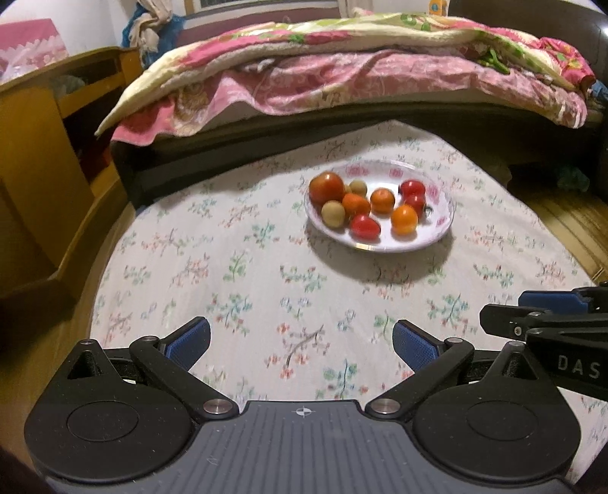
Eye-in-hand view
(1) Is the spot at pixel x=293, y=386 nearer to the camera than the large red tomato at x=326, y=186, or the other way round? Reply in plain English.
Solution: Should be the spot at pixel x=293, y=386.
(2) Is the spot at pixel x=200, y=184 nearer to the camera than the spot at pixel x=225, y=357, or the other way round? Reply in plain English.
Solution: Should be the spot at pixel x=225, y=357.
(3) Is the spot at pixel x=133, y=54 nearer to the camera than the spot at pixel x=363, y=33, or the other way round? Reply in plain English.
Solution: Should be the spot at pixel x=363, y=33.
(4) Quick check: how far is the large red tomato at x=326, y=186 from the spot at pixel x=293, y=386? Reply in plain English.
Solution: Close to 220 mm.
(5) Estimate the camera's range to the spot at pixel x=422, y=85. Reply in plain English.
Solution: It's about 440 mm away.
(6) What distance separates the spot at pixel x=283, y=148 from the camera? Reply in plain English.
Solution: Depth: 466 mm.
